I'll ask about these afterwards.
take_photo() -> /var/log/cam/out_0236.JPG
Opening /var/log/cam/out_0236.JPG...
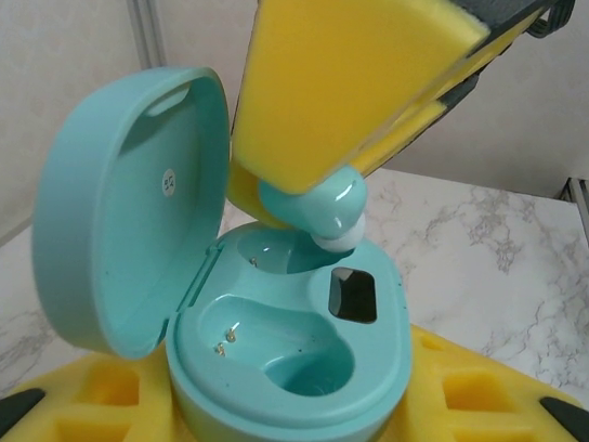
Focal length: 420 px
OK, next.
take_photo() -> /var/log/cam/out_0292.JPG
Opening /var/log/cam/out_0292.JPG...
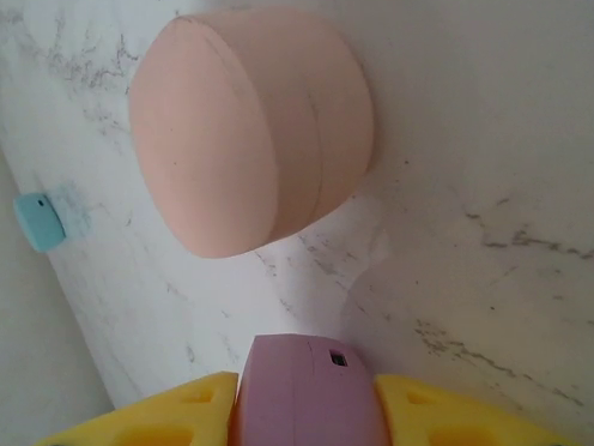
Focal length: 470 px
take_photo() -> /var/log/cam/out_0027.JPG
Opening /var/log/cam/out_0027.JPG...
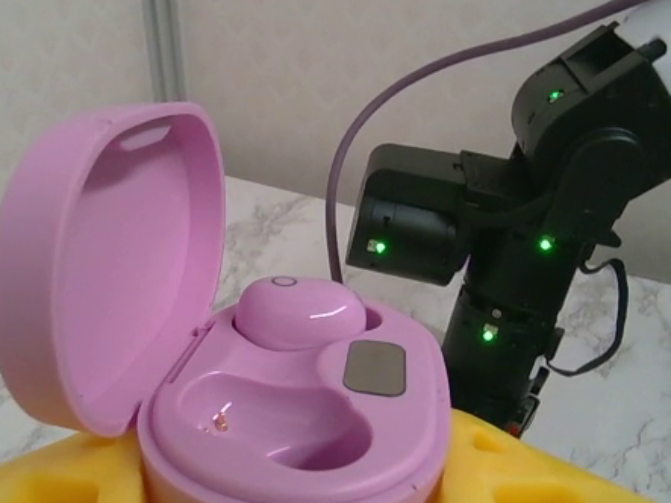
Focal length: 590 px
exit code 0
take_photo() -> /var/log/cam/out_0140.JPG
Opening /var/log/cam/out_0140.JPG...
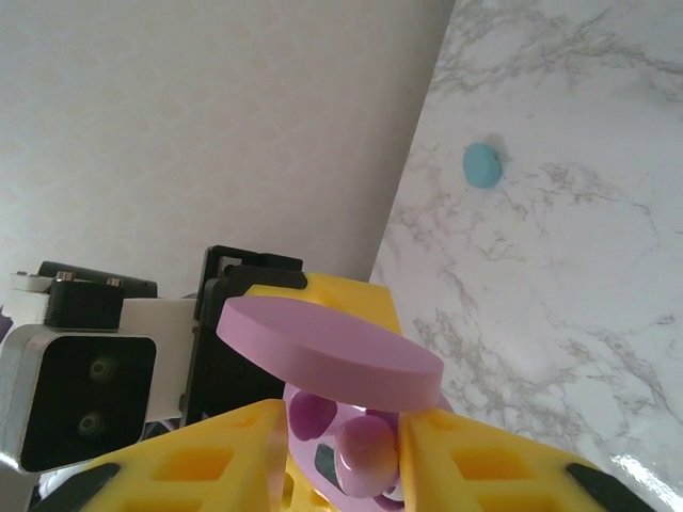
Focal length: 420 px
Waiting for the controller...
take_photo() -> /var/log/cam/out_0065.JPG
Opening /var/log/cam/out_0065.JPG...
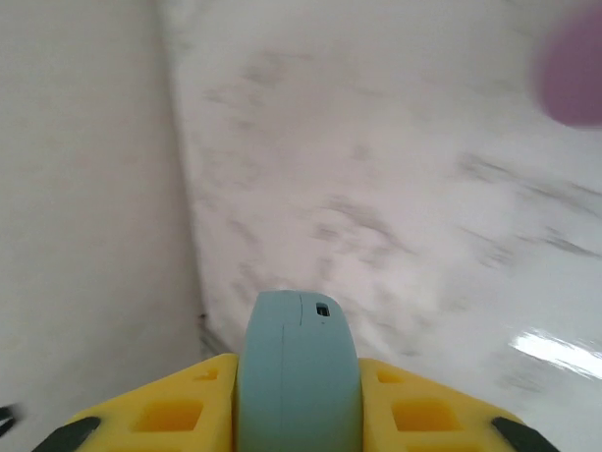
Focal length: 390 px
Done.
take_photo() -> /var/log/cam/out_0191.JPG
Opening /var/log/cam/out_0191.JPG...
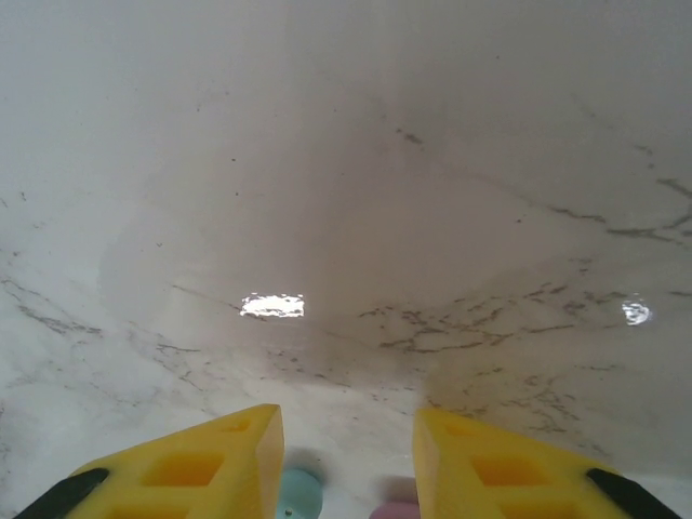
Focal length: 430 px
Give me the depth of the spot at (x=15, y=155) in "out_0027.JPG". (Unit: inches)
approximately 25.6in
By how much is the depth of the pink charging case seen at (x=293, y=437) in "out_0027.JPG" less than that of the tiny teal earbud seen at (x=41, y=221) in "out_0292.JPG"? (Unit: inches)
13.0in
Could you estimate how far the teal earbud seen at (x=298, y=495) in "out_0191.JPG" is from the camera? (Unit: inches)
approximately 4.2in
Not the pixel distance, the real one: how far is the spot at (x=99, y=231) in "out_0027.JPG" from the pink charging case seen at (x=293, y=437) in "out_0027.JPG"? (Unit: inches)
approximately 1.5in
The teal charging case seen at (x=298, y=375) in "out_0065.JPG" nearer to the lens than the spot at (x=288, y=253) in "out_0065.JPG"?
yes
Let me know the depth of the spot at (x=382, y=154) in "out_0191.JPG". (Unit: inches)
approximately 2.9in
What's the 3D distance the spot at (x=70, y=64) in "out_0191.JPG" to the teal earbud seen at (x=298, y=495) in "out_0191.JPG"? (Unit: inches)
approximately 4.4in
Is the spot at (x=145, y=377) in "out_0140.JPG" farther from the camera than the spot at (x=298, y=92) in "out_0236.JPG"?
yes
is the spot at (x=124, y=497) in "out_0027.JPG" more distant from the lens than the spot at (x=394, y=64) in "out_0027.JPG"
no
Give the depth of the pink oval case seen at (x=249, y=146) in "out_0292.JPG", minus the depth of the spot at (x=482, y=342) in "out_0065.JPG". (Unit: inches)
-5.6in
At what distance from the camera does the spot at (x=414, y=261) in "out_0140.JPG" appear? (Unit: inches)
approximately 25.8in
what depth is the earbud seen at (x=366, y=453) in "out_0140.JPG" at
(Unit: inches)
approximately 3.7in
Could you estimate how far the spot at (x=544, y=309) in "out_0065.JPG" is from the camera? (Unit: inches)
approximately 7.0in
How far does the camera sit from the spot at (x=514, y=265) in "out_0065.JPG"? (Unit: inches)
approximately 7.3in
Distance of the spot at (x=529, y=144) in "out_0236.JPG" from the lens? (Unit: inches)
approximately 25.5in
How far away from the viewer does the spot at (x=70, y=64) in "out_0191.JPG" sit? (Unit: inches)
approximately 3.4in
